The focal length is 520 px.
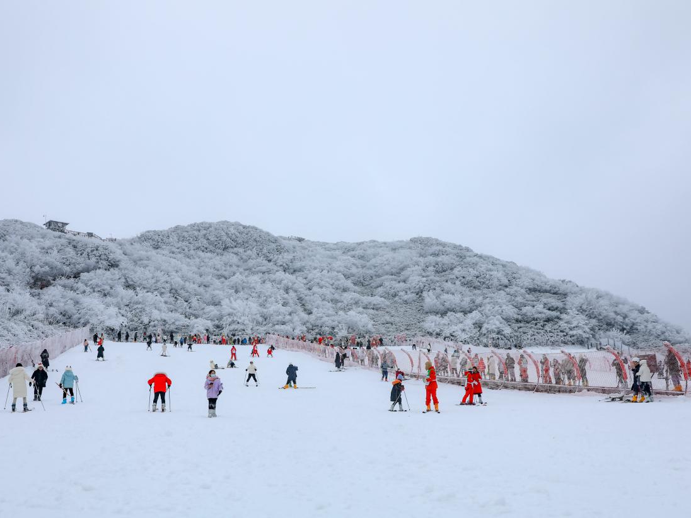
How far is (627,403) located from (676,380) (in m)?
2.31

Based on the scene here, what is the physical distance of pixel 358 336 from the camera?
6262cm

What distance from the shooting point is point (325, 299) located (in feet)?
251

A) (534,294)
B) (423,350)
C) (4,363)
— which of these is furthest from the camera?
(534,294)

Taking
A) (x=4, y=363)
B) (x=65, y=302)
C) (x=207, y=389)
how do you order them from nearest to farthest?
(x=207, y=389) → (x=4, y=363) → (x=65, y=302)

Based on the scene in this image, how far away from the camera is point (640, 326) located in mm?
59498

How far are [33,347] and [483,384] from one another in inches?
893

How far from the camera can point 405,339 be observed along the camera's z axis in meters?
54.6

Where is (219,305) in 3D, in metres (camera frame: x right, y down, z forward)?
(-16.73, 6.17, 68.97)

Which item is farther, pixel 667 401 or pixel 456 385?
pixel 456 385

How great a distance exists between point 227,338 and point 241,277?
26010mm

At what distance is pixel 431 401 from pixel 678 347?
9057mm

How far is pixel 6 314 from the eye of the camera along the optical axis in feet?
144

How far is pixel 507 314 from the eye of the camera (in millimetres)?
63826

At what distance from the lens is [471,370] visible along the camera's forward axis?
1872cm

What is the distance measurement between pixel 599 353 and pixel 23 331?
127 feet

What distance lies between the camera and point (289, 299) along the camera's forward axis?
73.4 meters

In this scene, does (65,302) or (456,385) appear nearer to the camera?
(456,385)

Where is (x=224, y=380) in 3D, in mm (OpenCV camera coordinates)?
(-6123, 6159, 26300)

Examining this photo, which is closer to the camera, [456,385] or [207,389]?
[207,389]

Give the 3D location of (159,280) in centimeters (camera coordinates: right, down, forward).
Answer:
(-2481, 283, 6933)

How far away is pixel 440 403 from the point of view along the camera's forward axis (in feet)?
64.7

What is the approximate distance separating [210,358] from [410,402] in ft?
63.4
